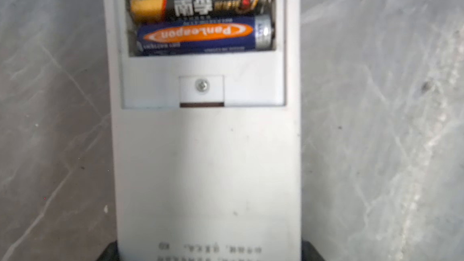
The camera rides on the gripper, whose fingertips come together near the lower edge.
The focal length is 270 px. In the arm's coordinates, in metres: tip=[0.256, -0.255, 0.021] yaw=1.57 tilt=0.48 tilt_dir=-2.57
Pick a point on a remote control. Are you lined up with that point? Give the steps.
Remote control: at (207, 159)
Where the gripper would land: (208, 260)
Offset right in the picture ≈ 0.003 m
Offset up in the picture ≈ 0.036 m
Picture right, in the arm's axes = (cos(yaw), sin(yaw)) = (cos(1.57), sin(1.57)) = (0.001, 1.000)
Picture up, in the arm's axes = (-sin(yaw), cos(yaw)) = (-1.000, 0.001)
Move = offset right × picture right + offset up × picture up = 0.003 × (0.001, 1.000) + 0.036 × (-1.000, 0.001) = (-0.036, 0.003) m
New position = tip + move = (0.256, -0.255) + (-0.036, 0.003) = (0.220, -0.252) m
Length of the move = √((-0.036)² + 0.003²) = 0.036 m
Lined up (within 0.02 m)? 0.036 ≥ 0.02, so no
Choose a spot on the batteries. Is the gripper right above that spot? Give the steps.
Batteries: at (201, 13)
Where the gripper would land: (208, 260)
Offset right in the picture ≈ 0.000 m
Offset up in the picture ≈ 0.079 m
Picture right, in the arm's axes = (cos(yaw), sin(yaw)) = (cos(1.57), sin(1.57)) = (0.001, 1.000)
Picture up, in the arm's axes = (-sin(yaw), cos(yaw)) = (-1.000, 0.001)
Move = offset right × picture right + offset up × picture up = 0.000 × (0.001, 1.000) + 0.079 × (-1.000, 0.001) = (-0.079, 0.000) m
New position = tip + move = (0.256, -0.255) + (-0.079, 0.000) = (0.177, -0.255) m
Length of the move = √((-0.079)² + 0.000²) = 0.079 m
Lined up (within 0.02 m)? 0.079 ≥ 0.02, so no
